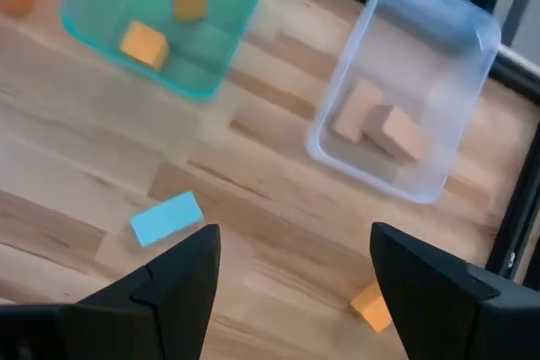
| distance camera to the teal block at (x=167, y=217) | 11.8 in |
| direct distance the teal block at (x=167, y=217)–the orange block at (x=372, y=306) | 8.5 in |
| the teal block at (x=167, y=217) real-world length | 2.4 in |
